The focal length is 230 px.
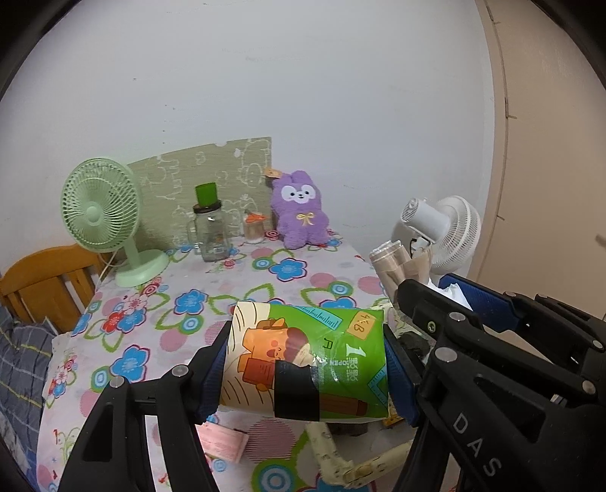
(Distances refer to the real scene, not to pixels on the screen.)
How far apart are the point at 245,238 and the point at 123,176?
36.8 centimetres

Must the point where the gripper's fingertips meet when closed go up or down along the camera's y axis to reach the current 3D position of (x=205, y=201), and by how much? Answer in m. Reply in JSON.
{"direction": "up", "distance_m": 0.178}

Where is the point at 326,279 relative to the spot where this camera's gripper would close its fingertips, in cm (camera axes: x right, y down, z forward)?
(4.3, -0.5, 34.0)

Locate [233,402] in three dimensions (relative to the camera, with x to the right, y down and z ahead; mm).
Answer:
(-29, 56, 79)

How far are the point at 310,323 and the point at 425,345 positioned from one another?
0.654 feet

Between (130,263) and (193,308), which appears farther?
(130,263)

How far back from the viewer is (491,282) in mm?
933

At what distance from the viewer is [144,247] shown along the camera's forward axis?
0.597m

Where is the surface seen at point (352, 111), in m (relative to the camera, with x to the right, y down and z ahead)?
(0.141, -0.465, 0.589)

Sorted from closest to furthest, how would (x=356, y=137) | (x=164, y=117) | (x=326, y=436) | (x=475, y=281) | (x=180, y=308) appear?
1. (x=326, y=436)
2. (x=180, y=308)
3. (x=164, y=117)
4. (x=356, y=137)
5. (x=475, y=281)

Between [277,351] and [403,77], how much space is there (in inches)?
34.96

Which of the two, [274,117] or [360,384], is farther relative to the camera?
[274,117]

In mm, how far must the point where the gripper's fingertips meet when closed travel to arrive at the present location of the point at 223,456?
199

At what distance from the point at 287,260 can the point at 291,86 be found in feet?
1.596

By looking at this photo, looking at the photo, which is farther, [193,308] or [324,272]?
[324,272]

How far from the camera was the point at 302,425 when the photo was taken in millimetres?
219

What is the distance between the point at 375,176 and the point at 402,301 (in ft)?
2.317

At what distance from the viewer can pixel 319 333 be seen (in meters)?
0.095

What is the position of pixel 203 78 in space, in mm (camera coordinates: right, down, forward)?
(-272, -494, 427)

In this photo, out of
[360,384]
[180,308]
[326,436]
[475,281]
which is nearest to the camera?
[360,384]

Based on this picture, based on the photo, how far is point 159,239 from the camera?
0.605 m

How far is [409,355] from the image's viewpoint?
0.265ft

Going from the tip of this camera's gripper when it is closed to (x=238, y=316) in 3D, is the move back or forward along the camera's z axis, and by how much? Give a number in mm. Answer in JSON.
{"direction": "back", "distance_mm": 31}

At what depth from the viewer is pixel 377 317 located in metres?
0.101

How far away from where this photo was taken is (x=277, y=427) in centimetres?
21.6

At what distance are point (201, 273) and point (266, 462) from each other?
426mm

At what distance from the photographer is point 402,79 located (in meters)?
0.556
